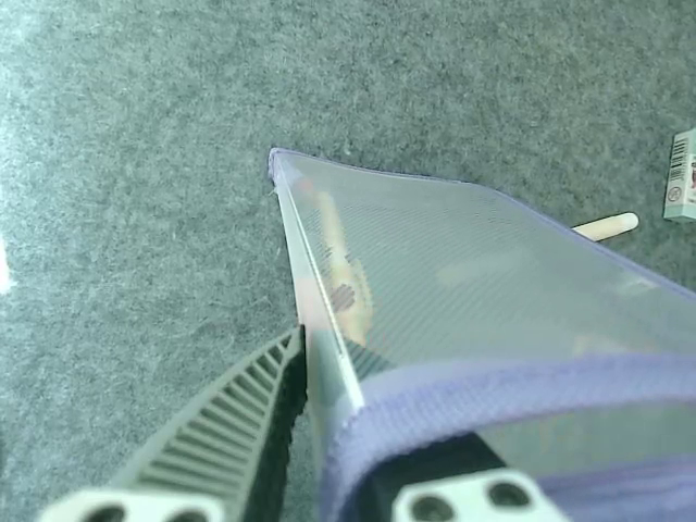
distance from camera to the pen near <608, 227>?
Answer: 276 mm
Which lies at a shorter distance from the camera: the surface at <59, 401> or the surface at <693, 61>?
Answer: The surface at <59, 401>
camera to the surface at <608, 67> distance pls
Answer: 268 mm
